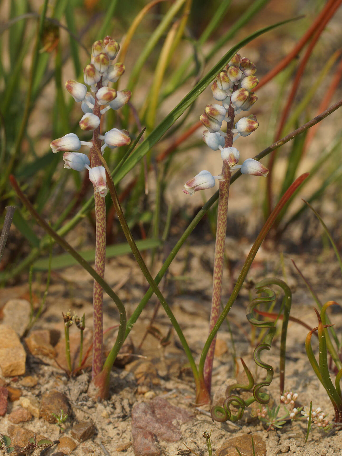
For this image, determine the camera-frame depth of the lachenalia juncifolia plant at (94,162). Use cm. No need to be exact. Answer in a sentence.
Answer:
The camera is separated from the lachenalia juncifolia plant at (94,162) by 20 cm.
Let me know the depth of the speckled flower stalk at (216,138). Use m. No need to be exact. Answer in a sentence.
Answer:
The speckled flower stalk at (216,138) is at a depth of 0.20 m.
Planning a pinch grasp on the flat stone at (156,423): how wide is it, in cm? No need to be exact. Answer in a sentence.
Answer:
The flat stone at (156,423) is roughly 2 cm across.
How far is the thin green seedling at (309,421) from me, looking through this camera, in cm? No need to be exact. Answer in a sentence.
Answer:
The z-distance from the camera to the thin green seedling at (309,421) is 22 cm.
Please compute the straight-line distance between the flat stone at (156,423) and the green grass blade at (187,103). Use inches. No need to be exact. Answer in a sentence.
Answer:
The real-world distance between the flat stone at (156,423) and the green grass blade at (187,103) is approximately 5 in.
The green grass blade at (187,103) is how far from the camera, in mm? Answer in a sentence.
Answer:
Looking through the camera, the green grass blade at (187,103) is about 213 mm away.
